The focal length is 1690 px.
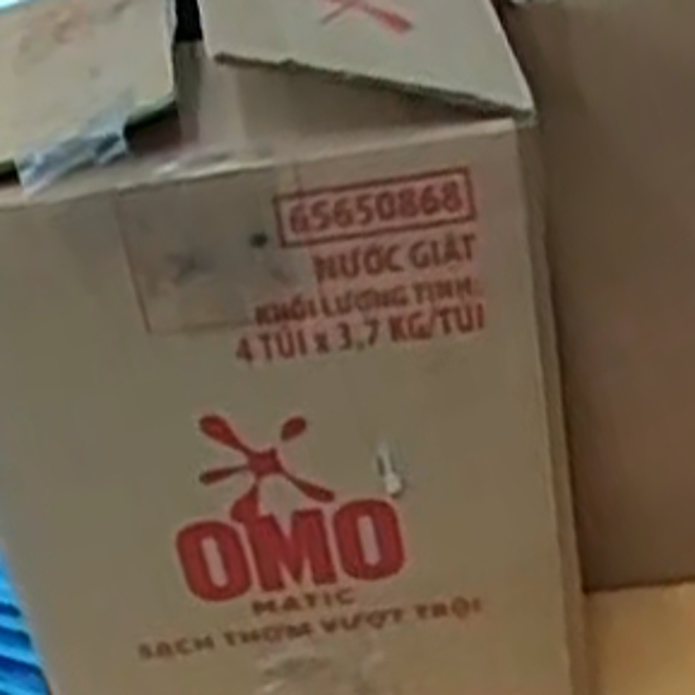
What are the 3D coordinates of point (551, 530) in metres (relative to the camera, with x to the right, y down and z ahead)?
(0.092, 0.083, 0.757)

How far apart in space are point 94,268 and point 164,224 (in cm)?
3.2

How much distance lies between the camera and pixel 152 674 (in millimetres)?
795

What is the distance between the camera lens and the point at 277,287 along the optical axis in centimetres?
66.4

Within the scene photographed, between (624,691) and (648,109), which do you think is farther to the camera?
(624,691)

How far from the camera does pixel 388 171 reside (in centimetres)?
63.0

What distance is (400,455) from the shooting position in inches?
28.27

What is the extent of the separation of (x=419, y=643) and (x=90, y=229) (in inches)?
10.57

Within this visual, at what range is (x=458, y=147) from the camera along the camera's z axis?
0.63m

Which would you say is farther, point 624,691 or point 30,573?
point 624,691

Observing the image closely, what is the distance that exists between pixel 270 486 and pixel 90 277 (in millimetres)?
131

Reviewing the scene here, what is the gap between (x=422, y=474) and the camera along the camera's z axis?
0.72 m

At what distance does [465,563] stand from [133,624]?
153 millimetres

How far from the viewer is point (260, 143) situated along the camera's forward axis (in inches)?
24.96

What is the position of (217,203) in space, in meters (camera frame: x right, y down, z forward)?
(-0.048, -0.054, 0.637)

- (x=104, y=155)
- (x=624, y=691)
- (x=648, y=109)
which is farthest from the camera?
(x=624, y=691)

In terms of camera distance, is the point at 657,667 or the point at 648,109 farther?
the point at 657,667

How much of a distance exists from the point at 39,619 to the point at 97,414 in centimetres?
13.4

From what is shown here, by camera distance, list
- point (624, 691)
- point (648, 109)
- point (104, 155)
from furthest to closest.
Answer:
point (624, 691)
point (648, 109)
point (104, 155)

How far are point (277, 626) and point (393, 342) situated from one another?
0.17 metres

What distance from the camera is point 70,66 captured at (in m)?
0.68

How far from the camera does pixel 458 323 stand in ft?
2.21

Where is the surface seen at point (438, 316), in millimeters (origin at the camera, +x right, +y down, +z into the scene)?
(36, -12, 670)
